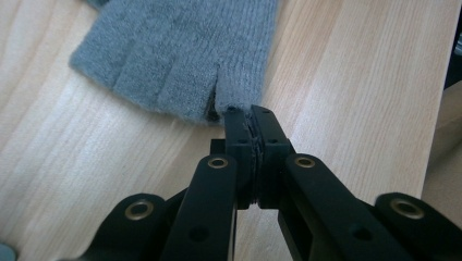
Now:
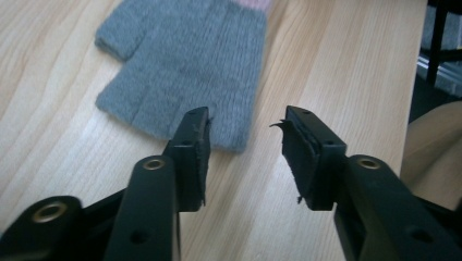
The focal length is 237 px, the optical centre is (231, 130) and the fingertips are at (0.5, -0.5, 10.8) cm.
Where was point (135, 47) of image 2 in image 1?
out of view
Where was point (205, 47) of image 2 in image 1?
out of view
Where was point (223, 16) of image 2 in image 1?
out of view
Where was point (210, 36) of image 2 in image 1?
out of view
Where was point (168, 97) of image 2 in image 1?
[157, 56]
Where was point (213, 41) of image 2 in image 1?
out of view
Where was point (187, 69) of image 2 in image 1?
[184, 19]
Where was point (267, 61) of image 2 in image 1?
[281, 19]
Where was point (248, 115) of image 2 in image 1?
[259, 85]
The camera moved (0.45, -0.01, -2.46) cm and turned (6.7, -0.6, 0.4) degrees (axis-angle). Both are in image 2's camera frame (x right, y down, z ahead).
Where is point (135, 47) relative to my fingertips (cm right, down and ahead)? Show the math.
In image 1: out of view, so can't triangulate
Depth ~ 15.5 cm
Right of the camera = (x - centre x) * depth / focal length = (135 - 231) * 15.5 / 237 = -6.3 cm
Down from the camera = (y - centre y) * depth / focal length = (47 - 130) * 15.5 / 237 = -5.4 cm
Offset = (right, down, depth) - fingertips = (-6.3, -5.4, 15.5) - (0.5, -0.5, 10.8) = (-6.8, -4.9, 4.7) cm
Between the fingers? no
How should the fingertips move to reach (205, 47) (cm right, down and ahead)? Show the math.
In image 1: out of view, so can't triangulate
Depth ~ 15.0 cm
Right of the camera = (x - centre x) * depth / focal length = (205 - 231) * 15.0 / 237 = -1.6 cm
Down from the camera = (y - centre y) * depth / focal length = (47 - 130) * 15.0 / 237 = -5.3 cm
Offset = (right, down, depth) - fingertips = (-1.6, -5.3, 15.0) - (0.5, -0.5, 10.8) = (-2.1, -4.8, 4.2) cm
Between the fingers? no
